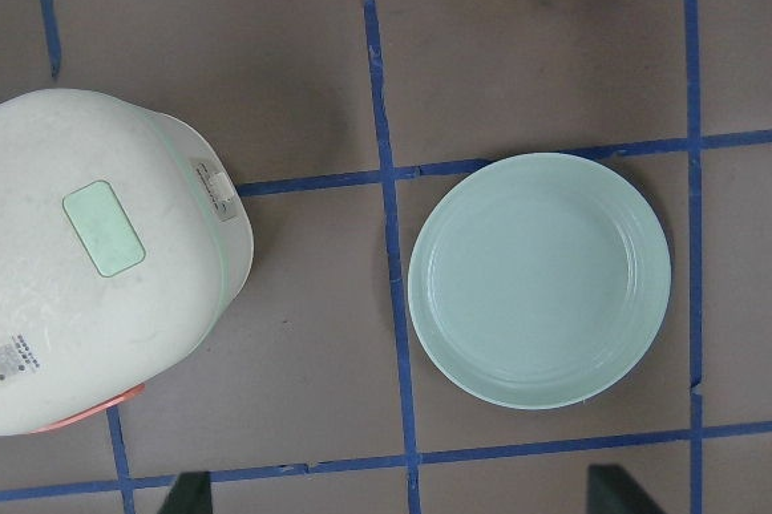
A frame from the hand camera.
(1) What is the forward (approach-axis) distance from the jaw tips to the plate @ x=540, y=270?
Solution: 32.8 cm
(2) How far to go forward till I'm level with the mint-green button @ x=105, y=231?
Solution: 15.3 cm
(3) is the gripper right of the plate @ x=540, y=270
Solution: Nope
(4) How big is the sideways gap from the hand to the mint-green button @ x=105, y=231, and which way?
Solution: 13.4 cm to the left
